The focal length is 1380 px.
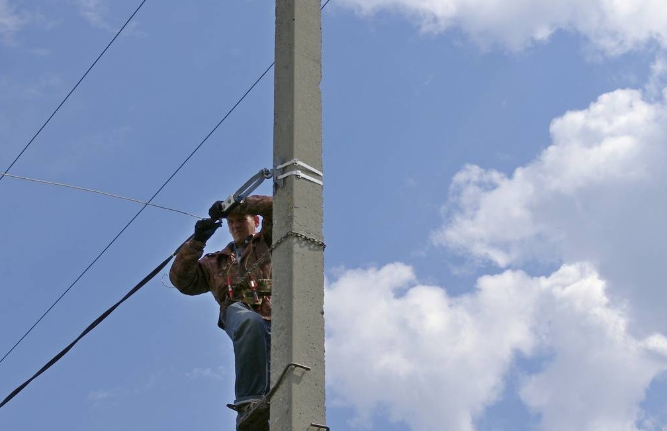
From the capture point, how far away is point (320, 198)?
7.17m

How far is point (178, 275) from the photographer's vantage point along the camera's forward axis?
28.4 ft

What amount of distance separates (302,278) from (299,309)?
0.18 metres

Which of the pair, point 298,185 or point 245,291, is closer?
point 298,185

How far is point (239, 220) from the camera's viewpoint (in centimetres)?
872

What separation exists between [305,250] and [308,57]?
3.91 ft

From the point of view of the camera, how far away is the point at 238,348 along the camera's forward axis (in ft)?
26.3

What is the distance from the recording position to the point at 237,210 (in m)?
7.84

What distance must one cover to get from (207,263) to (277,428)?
240cm

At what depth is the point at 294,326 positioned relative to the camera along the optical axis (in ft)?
21.8

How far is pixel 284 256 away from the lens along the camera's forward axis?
6908mm

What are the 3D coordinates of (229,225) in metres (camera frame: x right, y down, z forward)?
(-0.67, 0.06, 8.80)

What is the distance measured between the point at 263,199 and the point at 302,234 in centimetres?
90

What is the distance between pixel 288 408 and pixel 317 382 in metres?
0.24

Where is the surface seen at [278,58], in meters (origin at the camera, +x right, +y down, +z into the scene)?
(-0.30, -0.86, 7.55)

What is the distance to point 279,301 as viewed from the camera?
6.83m

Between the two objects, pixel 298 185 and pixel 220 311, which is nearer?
pixel 298 185

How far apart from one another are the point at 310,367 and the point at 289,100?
60.1 inches

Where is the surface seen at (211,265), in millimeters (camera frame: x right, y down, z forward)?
(-775, 315, 8728)

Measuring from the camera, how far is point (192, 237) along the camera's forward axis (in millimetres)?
8437
